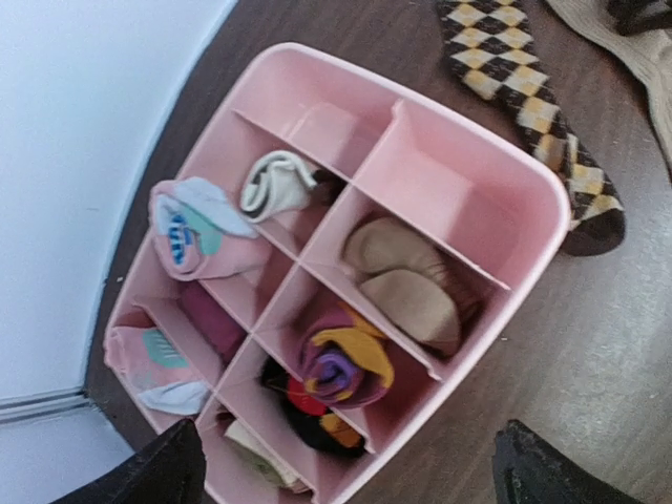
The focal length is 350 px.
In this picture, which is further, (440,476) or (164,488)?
(440,476)

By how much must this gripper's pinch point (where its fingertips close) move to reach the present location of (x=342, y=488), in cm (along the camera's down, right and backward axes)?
(8.7, -0.3, -9.5)

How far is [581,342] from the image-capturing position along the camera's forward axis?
21.5 cm

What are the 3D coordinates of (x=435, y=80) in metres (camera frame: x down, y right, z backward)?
(-0.155, 0.077, -0.267)

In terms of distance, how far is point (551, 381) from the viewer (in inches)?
8.68

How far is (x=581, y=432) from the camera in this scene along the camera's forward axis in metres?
0.21

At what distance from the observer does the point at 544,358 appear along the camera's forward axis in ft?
0.74

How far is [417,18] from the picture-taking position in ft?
0.91

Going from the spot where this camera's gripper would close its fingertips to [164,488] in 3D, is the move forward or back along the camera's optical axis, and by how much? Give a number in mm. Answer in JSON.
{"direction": "back", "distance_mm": 21}

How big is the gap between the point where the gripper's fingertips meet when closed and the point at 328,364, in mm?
93

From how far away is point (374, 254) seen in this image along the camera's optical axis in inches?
9.55

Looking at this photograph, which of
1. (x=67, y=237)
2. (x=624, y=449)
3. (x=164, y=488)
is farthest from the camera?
(x=67, y=237)

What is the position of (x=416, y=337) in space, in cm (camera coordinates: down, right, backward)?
(4.5, 4.3, -20.8)

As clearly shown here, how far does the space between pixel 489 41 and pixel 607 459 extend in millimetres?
355

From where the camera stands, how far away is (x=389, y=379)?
18.0cm

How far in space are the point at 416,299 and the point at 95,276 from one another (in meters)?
0.44

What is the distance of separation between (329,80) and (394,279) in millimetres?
152

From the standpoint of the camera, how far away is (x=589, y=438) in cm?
20.4

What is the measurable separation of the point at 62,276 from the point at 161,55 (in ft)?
1.02

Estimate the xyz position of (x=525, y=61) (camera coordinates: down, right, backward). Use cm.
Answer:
(-16.0, 14.3, -22.5)

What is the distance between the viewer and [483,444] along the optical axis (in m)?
0.23

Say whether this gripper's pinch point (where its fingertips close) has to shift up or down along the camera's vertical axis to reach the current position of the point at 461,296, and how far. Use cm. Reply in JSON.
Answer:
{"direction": "up", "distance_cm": 3.1}

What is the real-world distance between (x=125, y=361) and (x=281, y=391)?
12.5cm

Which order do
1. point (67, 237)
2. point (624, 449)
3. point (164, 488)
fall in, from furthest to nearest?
point (67, 237) → point (624, 449) → point (164, 488)

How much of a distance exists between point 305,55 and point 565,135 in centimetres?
19.4

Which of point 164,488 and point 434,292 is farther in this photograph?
point 434,292

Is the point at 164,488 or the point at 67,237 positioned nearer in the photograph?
the point at 164,488
